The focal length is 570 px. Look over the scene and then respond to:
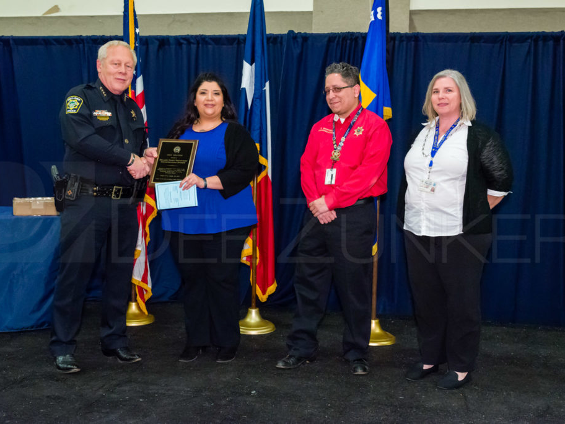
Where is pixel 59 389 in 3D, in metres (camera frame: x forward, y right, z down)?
(2.70, -1.06, 0.84)

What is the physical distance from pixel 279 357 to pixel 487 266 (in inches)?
74.9

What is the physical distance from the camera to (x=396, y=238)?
435 centimetres

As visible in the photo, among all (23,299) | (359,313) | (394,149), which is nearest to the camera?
(359,313)

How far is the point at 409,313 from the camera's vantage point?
437 cm

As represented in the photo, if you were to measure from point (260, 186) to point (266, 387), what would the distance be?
1541mm

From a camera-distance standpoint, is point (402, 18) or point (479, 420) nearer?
point (479, 420)

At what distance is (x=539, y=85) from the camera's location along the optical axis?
4088 mm

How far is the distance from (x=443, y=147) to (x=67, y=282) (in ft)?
6.53

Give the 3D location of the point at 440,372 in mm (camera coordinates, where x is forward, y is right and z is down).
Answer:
(2978, 833, 846)

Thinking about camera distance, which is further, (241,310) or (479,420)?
(241,310)

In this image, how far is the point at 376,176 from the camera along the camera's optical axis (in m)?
2.88

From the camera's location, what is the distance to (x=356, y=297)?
9.76ft

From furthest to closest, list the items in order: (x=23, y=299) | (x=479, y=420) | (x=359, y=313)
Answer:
1. (x=23, y=299)
2. (x=359, y=313)
3. (x=479, y=420)

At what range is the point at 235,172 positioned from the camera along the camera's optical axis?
2949 millimetres

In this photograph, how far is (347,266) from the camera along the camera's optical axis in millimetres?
2908

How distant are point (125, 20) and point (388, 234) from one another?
2468 mm

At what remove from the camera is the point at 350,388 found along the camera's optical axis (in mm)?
2777

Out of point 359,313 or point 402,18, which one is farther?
point 402,18

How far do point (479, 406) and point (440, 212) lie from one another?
2.92ft

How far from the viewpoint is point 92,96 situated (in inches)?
113

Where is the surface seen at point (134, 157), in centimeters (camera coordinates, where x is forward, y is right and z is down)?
(289, -75, -28)

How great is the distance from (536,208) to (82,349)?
3.25 metres
